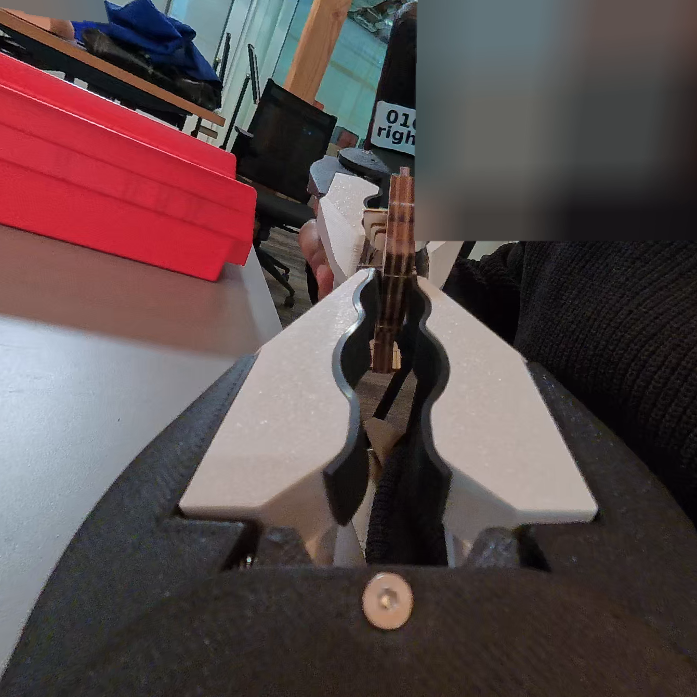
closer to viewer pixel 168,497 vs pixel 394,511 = Pixel 168,497.
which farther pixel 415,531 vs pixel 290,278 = Pixel 290,278.
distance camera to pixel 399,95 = 23.7 centimeters.
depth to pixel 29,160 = 33.1 centimeters.
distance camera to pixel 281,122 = 237.2 centimeters.
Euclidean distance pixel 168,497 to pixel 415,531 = 23.5 centimeters.
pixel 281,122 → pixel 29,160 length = 235.5 centimeters.
